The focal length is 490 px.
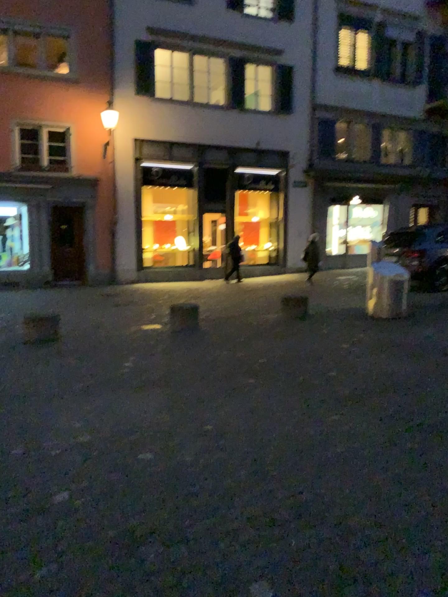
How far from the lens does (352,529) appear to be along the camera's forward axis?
7.38 ft

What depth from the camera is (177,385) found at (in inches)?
186

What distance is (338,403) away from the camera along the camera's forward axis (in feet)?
13.4

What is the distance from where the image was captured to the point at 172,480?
2768 mm

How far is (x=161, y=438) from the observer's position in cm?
340

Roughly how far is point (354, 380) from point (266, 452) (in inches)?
75.8

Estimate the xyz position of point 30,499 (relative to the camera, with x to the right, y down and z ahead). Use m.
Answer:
(-1.01, 1.09, 2.60)

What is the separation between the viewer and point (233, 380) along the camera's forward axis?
485 centimetres

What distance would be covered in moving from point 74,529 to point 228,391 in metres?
2.31

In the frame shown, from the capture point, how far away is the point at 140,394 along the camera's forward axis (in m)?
4.46

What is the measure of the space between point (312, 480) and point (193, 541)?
2.74 ft

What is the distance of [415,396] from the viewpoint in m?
4.16

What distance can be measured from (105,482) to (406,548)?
1.58 m

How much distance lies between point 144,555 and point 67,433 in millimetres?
1648

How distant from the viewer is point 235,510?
2.42 metres

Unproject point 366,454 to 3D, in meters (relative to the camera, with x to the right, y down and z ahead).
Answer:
(0.89, 1.01, 3.06)

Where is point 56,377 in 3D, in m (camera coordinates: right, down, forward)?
(-1.68, 0.86, 4.98)
